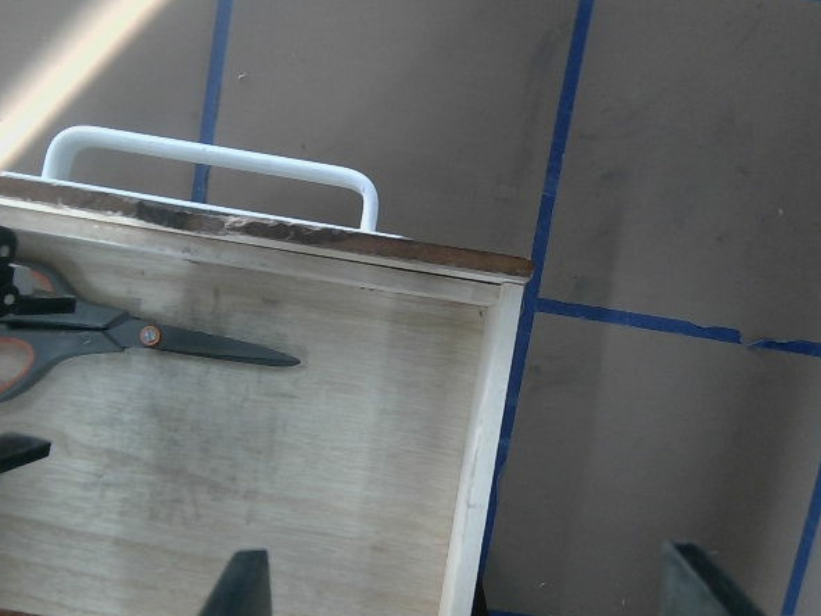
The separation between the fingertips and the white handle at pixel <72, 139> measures 27.7 centimetres.
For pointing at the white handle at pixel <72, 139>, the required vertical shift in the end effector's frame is up.
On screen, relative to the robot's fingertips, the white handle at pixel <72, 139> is higher.
